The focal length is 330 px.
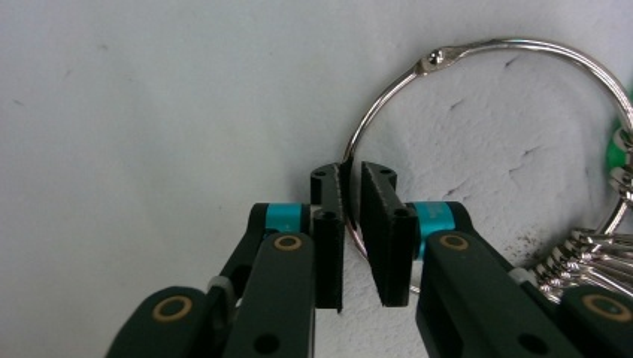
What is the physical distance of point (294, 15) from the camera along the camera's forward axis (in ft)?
0.306

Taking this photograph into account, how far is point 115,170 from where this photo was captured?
0.108 meters

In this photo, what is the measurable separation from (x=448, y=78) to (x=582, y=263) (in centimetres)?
7.3

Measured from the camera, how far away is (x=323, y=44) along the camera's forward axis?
9.5 centimetres

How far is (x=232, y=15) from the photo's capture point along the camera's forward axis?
0.307ft

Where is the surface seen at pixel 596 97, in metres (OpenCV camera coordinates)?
(0.084, -0.024, 0.097)

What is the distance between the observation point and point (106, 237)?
115mm

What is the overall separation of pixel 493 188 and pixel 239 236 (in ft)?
0.283

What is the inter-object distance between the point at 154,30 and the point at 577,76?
12.6 centimetres

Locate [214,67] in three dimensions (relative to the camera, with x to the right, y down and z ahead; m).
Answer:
(-0.031, -0.033, 0.098)

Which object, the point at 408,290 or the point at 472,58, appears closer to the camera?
the point at 408,290

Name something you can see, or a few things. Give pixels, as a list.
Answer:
- metal key ring (436, 57)

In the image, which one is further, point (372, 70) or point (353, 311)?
point (353, 311)

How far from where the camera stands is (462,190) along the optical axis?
4.17 inches

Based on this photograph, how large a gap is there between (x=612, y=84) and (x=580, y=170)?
27 mm

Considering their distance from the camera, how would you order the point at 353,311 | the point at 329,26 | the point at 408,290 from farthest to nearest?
the point at 353,311 → the point at 329,26 → the point at 408,290

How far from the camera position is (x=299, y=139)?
10.3cm

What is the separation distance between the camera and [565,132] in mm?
100
